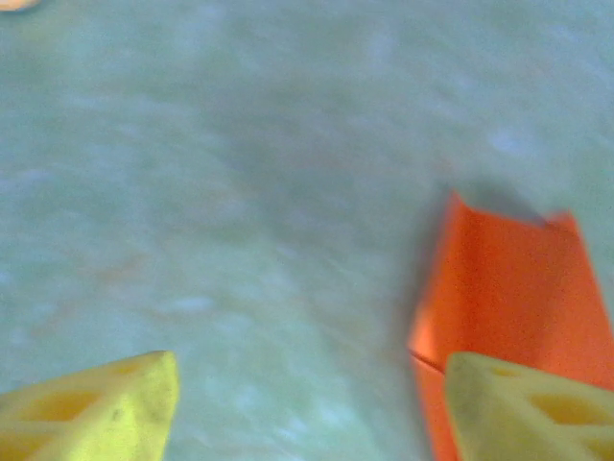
1. Which is nearer in depth, the spot at pixel (117, 198) or the spot at pixel (30, 400)? Reply in plain English.
The spot at pixel (30, 400) is nearer.
2. Using depth, how far is the spot at pixel (142, 190) from the spot at pixel (582, 266)? Reply in plain English.
approx 0.268 m
3. Find the depth of the spot at pixel (11, 149). Reply in plain English.
Roughly 0.230 m.
4. Give the depth of the spot at pixel (582, 266) relative to the camera. Reply in plain English.
0.223 m or so.
5. How far apart are the spot at pixel (318, 161) and the spot at pixel (117, 198) in real space, point to point? Reply in plain English.
Best guess: 0.124 m.
